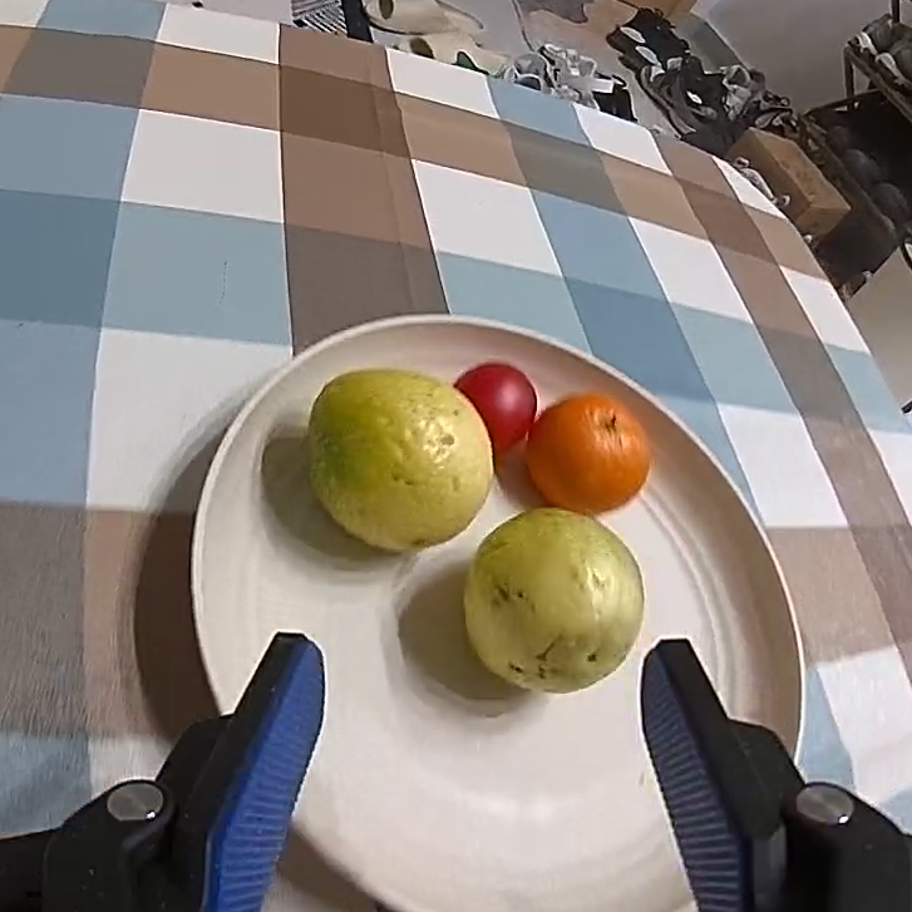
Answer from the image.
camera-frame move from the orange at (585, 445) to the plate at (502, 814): 0.03 metres left, 0.12 metres down and 0.06 metres back
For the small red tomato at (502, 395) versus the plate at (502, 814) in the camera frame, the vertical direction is up.
